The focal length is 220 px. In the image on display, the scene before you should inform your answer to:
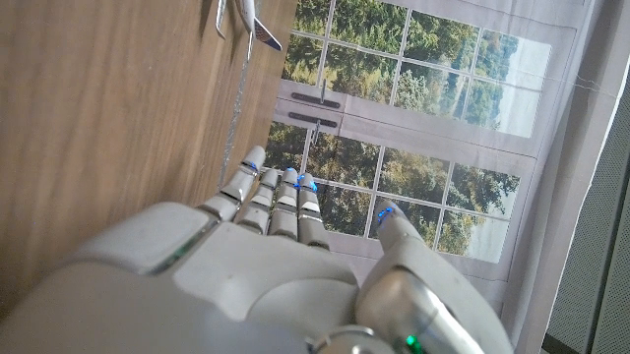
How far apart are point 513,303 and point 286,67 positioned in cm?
86.3

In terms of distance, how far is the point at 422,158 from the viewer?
58.8 cm

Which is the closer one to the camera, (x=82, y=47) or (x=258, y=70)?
(x=82, y=47)

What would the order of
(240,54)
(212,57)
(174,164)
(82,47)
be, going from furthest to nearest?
(240,54) > (212,57) > (174,164) > (82,47)

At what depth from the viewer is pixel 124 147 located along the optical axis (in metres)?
0.130

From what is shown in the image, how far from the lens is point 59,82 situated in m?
0.091

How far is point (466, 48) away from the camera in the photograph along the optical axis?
57.7 centimetres

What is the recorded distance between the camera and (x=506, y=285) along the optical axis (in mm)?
627

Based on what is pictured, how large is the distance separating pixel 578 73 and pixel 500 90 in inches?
8.63

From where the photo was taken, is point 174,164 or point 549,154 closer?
point 174,164

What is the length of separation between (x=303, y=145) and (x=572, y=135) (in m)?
0.723

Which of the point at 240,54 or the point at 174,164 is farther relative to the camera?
the point at 240,54

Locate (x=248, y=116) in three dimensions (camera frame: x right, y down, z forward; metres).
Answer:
(-0.113, -0.102, 0.355)

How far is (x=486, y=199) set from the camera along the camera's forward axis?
0.606 m

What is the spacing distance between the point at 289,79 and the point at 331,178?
254mm

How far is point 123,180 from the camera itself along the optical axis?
134mm

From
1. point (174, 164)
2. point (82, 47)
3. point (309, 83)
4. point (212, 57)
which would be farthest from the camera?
point (309, 83)

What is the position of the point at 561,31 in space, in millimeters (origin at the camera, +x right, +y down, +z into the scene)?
(641, -373, 583)

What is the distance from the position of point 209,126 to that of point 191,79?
2.17 inches

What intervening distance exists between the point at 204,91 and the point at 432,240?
24.36 inches

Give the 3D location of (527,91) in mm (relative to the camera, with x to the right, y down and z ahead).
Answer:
(558, -230, 591)

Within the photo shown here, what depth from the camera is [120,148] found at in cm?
12.7

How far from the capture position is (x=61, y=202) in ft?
0.334
